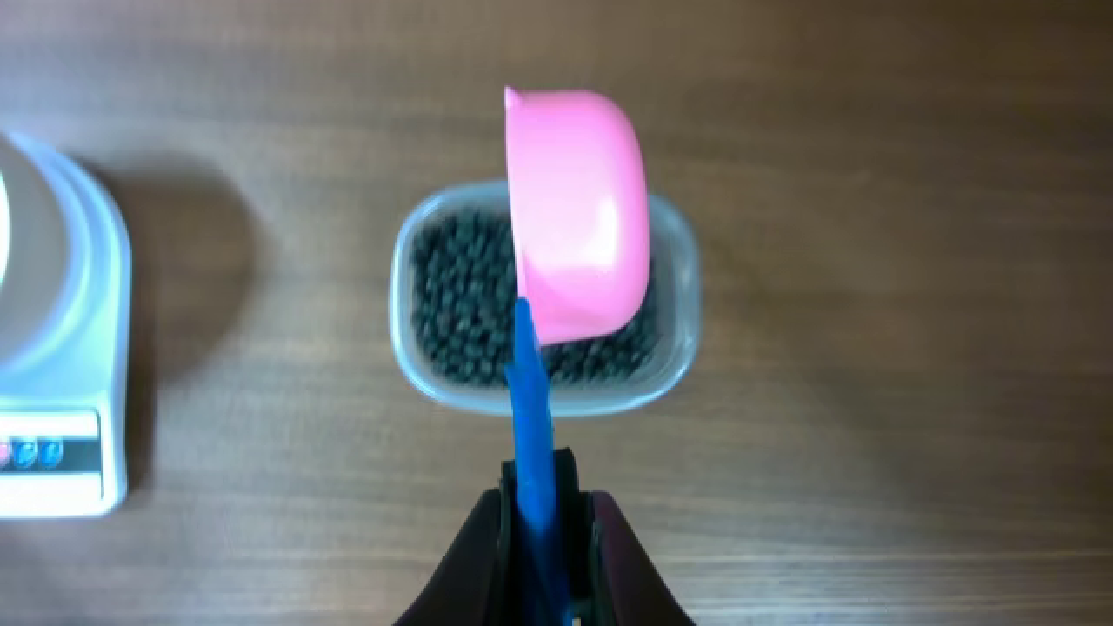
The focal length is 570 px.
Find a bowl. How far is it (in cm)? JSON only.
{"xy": [480, 197], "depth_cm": 29.5}
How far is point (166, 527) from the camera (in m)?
0.344
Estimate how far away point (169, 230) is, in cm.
35.5
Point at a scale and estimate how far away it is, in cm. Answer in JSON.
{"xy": [63, 233], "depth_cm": 29.5}
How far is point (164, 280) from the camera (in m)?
0.353
